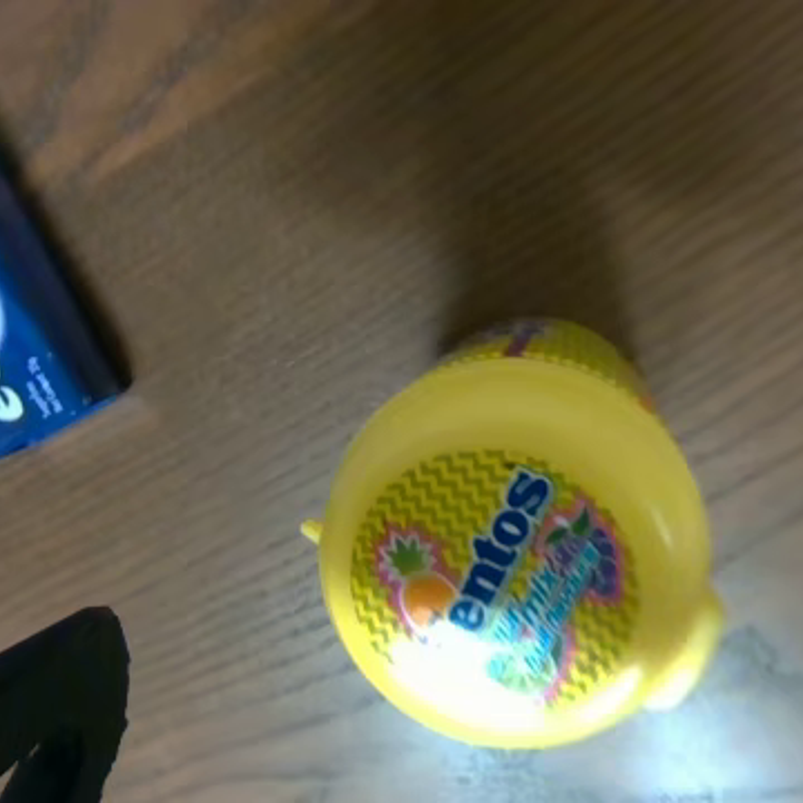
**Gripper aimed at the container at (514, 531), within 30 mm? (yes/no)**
Yes

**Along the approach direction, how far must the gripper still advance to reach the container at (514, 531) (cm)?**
The container at (514, 531) is 0.5 cm ahead.

